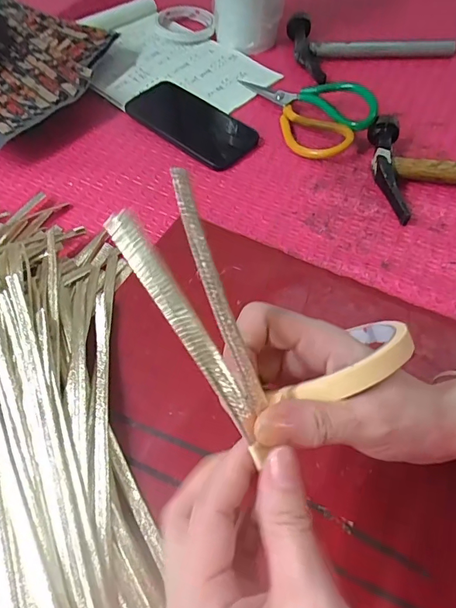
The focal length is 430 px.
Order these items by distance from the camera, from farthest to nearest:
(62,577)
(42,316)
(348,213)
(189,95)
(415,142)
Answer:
(189,95) > (415,142) > (348,213) > (42,316) > (62,577)

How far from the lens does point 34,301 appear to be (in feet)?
1.10

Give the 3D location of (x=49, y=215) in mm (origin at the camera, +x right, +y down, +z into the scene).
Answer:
(-183, -91, 443)

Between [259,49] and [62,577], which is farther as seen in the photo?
[259,49]

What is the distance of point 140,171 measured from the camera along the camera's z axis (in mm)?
484

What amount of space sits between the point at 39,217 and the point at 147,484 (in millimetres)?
292

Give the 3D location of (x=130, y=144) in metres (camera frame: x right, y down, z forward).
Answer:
(-0.116, -0.189, 0.512)

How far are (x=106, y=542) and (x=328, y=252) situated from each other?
0.30m

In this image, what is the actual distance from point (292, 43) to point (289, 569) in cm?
66.8

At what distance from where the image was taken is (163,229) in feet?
1.43

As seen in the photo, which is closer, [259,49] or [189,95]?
[189,95]

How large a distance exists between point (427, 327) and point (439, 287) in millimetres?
51

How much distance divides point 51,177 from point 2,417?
0.30 m

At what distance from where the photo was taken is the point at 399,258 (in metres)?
0.41

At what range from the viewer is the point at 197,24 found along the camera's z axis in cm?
65.8

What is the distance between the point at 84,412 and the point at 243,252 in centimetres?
19.0

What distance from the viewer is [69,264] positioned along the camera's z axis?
15.19 inches

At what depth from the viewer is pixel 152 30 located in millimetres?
635

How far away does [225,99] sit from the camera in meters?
0.56

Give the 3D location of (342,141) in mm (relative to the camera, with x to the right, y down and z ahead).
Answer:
(127, -180, 477)

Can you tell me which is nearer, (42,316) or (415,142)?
(42,316)

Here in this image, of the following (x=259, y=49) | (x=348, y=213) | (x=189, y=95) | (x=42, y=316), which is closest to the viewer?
(x=42, y=316)

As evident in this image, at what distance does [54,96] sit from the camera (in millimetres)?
497
